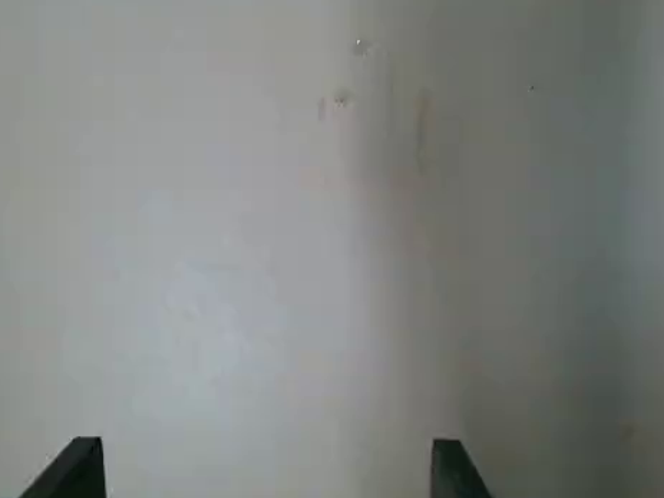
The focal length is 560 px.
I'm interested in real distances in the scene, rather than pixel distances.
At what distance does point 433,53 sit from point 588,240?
24.6 centimetres

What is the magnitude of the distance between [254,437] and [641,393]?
415mm

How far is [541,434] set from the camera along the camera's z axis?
1.977 feet

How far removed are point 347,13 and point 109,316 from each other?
0.39 m

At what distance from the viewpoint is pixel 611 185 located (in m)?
0.58

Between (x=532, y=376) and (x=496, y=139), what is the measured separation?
250 millimetres

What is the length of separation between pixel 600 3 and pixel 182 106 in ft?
1.37

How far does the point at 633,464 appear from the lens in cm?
61.0

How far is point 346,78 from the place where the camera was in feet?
1.82

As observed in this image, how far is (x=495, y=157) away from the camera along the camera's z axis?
569 millimetres

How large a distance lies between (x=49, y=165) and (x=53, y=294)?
0.438 feet

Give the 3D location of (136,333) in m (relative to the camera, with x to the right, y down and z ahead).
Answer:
(-0.206, 0.089, 0.573)

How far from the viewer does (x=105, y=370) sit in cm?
57.6

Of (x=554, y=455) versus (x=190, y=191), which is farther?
(x=554, y=455)

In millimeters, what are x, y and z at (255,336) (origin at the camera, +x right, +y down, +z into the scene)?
(-80, 92, 579)

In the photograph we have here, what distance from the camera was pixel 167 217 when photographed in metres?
0.56

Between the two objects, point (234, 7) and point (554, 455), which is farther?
point (554, 455)

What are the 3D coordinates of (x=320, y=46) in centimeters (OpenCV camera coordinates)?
(-1.2, -19.7, 54.8)

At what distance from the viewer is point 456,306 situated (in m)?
0.58

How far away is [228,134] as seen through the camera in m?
0.56
